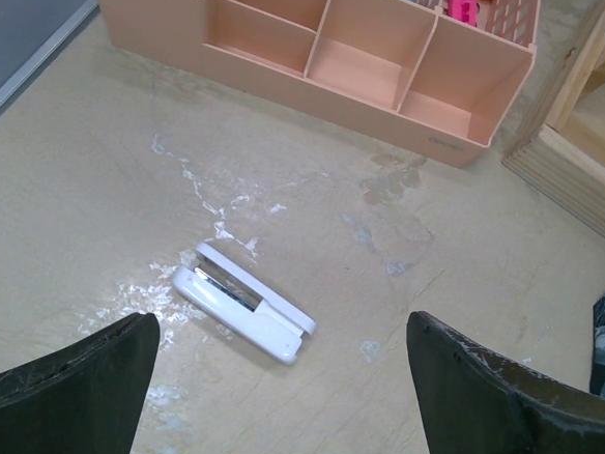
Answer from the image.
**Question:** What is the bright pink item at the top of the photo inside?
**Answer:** The peach-coloured organizer

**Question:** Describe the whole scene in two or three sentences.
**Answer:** A white stapler lies on a worn beige surface marked with pale scuffs and stains. Behind it is a pinkish-peach organizer with open compartments, and part of a light wooden item shows at the right. Two dark gripper fingers reach in from the bottom corners.

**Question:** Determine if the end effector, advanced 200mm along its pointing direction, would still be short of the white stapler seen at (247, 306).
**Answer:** nope

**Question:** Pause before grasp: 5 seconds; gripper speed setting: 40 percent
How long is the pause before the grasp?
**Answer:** The pause before the grasp is 5 seconds.

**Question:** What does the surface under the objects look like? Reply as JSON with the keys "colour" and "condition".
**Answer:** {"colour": "beige", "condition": "scuffed and stained"}

